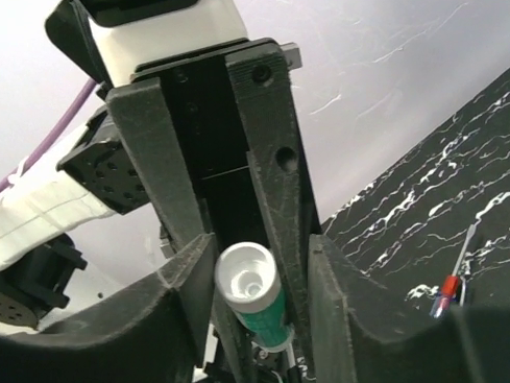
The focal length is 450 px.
1. Estimate how far the small white cap sits to the left or right of the gripper tips. Report lengths in centimetres. Format: JSON Use signs: + is right.
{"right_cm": -0.3}
